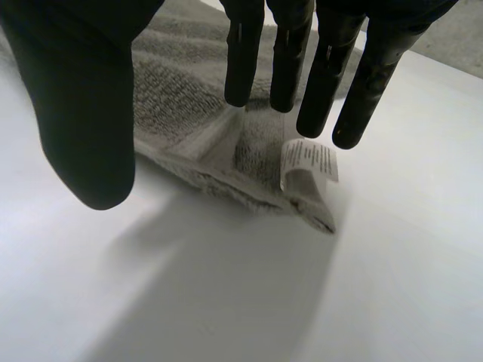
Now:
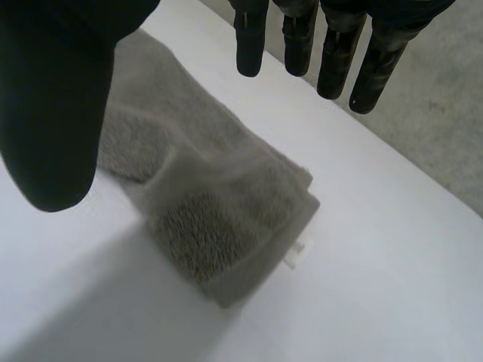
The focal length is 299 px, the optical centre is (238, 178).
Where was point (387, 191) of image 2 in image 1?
[436, 97]
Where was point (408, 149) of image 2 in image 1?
[449, 55]
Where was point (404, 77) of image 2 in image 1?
out of view
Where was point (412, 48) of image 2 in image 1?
out of view
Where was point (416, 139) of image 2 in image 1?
[457, 41]
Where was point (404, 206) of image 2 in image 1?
[458, 106]
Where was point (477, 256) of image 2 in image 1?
out of view
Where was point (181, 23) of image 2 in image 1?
out of view
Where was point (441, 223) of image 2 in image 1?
out of view
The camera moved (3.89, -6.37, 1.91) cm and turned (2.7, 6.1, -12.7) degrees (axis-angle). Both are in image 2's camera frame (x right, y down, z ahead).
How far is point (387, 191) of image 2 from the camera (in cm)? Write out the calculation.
In image 1: (436, 97)
Lens distortion: small
With the camera's turn undone = (436, 97) rotated by (-2.7, -6.1, 12.7) degrees = (402, 155)
Shift in y = 155 − 191 = -36 px
Pixels from centre = 155 − 178 = -23 px
Depth = (focal length × move down − pixels from centre × move ahead) ÷ shift = (299 × (-6.37) − (-23) × 1.91) ÷ (-36) = (-1904.63 − (-43.93)) ÷ (-36) = -1860.7 ÷ (-36) = 51.7 cm
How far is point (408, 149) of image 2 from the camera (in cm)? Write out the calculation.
In image 1: (449, 55)
Lens distortion: small
With the camera's turn undone = (449, 55) rotated by (-2.7, -6.1, 12.7) degrees = (420, 120)
Shift in y = 120 − 149 = -29 px
Pixels from centre = 120 − 178 = -58 px
Depth = (focal length × move down − pixels from centre × move ahead) ÷ shift = (299 × (-6.37) − (-58) × 1.91) ÷ (-29) = (-1904.63 − (-110.78)) ÷ (-29) = -1793.85 ÷ (-29) = 61.9 cm
